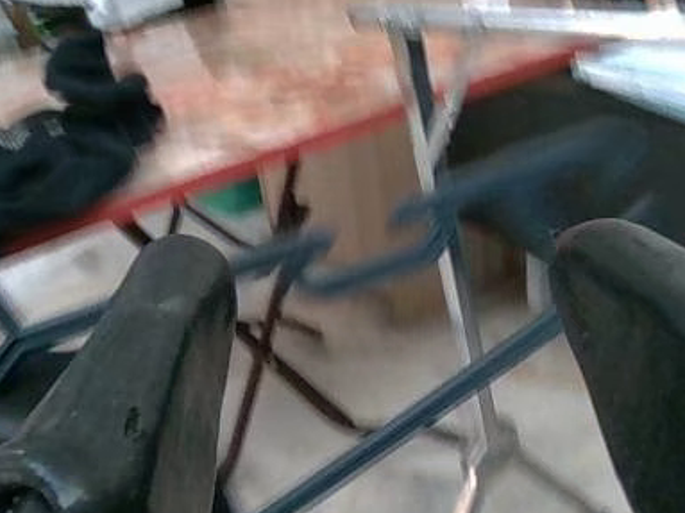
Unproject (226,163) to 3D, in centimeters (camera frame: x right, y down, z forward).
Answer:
(-10.9, -8.6, 67.8)

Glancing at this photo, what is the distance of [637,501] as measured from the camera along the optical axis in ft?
0.277

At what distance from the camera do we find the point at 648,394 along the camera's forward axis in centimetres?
7.9

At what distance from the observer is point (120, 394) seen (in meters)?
0.066

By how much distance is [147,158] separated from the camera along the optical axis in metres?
0.712

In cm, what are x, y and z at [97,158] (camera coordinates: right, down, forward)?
(-21.1, -8.4, 62.0)

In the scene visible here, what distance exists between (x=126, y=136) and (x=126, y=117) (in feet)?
0.067

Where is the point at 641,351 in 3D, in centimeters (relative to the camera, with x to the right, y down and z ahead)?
(3.3, 1.0, 8.0)

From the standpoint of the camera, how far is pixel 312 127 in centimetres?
74.1

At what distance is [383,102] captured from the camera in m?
0.775

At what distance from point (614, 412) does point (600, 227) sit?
0.082 feet

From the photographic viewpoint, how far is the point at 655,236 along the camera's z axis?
0.308 feet

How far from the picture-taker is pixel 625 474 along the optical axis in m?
0.089

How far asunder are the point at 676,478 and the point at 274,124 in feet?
2.329

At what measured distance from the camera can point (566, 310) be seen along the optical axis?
100 mm
